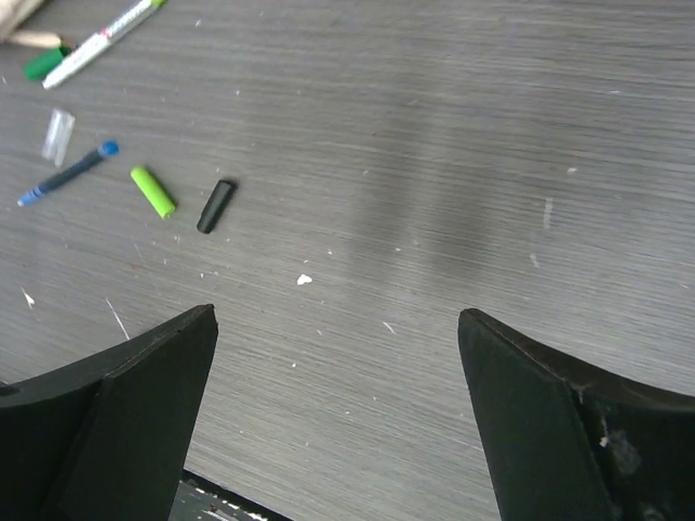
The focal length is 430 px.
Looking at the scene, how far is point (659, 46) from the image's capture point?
0.201m

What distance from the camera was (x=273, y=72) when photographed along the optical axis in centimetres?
26.9

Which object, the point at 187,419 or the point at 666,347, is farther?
the point at 666,347

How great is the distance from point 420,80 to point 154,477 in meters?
0.227

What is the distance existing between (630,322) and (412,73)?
0.182 m

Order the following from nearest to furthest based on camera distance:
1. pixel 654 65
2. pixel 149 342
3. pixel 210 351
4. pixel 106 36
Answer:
pixel 149 342 → pixel 210 351 → pixel 654 65 → pixel 106 36

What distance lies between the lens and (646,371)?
0.745 feet

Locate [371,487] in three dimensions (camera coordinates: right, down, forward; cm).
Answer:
(2.1, 15.6, 29.8)

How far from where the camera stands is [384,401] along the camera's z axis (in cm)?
28.3

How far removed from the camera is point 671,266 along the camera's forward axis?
0.215 meters

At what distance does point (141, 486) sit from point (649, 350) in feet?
0.809

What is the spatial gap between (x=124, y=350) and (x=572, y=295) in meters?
0.223

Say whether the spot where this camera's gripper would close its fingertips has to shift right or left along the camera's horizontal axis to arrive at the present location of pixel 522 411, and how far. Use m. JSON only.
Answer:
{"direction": "right", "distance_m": 0.043}

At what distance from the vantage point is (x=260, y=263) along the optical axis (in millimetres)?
297

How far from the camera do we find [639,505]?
6.4cm

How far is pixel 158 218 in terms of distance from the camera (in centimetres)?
32.0

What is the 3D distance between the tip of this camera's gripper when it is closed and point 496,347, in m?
0.057

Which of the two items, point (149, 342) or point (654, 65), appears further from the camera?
point (654, 65)

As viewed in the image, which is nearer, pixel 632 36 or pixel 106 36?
pixel 632 36

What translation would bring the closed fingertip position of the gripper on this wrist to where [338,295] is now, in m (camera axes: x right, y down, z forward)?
(0.000, 0.002, 0.132)

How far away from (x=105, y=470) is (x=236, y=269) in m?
0.229

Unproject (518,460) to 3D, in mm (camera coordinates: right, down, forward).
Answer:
(41, 46, 99)

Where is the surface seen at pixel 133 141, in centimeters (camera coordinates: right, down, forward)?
(-15.6, -9.2, 31.6)

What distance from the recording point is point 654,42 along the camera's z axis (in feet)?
0.662

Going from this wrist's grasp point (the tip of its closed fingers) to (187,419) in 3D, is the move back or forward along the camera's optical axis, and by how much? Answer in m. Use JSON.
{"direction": "back", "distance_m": 0.026}

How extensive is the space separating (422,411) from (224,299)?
0.524 feet

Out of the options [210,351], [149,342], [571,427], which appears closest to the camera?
[571,427]
